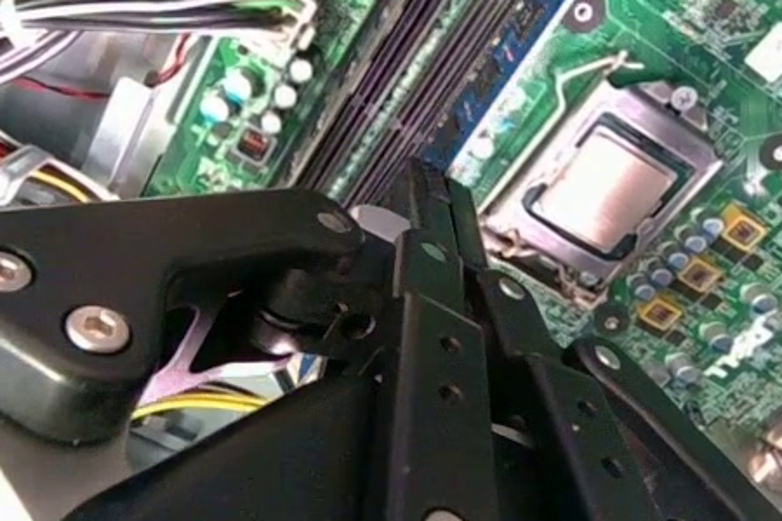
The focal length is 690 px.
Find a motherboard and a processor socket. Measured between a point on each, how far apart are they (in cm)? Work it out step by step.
Motherboard: pixel (669, 73), depth ≈ 19.1 cm
Processor socket: pixel (616, 167), depth ≈ 20.0 cm
Gap across the image ≈ 2.8 cm
Depth gap = 20.0 - 19.1 = 0.9 cm
Distance = √(gap across the image² + depth gap²) = √(2.8² + 0.9²) = 2.9 cm
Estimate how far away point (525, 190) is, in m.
0.207
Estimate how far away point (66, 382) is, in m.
0.068
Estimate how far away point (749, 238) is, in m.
0.209
